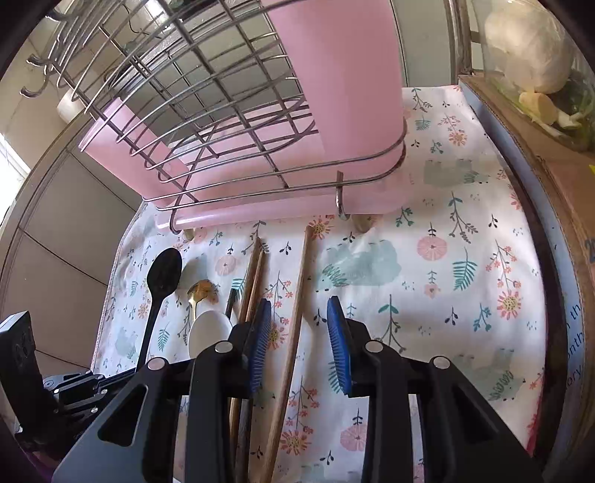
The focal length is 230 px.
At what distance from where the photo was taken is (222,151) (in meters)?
0.22

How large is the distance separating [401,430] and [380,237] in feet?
0.46

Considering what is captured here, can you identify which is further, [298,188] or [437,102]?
[437,102]

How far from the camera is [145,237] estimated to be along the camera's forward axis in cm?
27.9

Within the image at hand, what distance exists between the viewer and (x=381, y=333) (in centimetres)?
13.4

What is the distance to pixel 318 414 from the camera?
120mm

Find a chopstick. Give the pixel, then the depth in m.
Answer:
(294, 334), 0.150 m

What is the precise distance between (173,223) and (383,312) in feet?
0.69

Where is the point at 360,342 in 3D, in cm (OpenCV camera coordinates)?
(2.5, 3.9, 8.4)

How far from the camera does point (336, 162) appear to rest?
0.13m

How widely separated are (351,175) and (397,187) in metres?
0.03

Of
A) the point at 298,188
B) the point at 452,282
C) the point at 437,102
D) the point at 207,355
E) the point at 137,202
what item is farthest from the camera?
the point at 137,202

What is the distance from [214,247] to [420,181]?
7.87 inches

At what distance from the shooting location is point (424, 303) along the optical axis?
0.13m

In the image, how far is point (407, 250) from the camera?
15.2 centimetres

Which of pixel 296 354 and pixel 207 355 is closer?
pixel 207 355

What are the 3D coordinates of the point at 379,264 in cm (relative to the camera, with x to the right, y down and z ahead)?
(5.6, 1.3, 15.5)

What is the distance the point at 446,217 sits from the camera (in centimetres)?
15.1
